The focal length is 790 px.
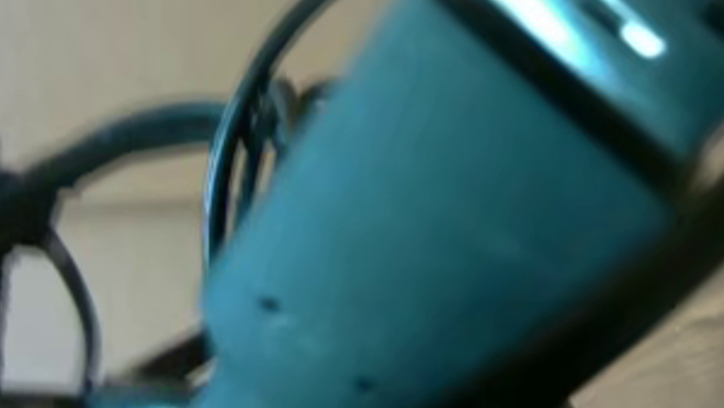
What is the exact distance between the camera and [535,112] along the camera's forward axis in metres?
0.05

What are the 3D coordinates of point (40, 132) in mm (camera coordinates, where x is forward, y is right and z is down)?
(890, -327, -78)

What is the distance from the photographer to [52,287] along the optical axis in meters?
1.04

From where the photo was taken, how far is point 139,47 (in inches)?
30.32

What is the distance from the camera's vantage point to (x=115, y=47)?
2.516 ft

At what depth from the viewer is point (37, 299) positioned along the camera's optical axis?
1.03 meters

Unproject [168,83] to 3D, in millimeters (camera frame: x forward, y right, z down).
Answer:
(830, -188, -123)

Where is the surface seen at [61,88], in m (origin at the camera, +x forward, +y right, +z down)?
(0.818, -0.283, -0.115)

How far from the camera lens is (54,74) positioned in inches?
31.33

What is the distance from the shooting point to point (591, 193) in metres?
0.05

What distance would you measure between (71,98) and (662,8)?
849 mm

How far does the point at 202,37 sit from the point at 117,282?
1.424ft

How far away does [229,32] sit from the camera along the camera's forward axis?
0.76 meters

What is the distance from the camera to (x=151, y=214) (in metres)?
1.11
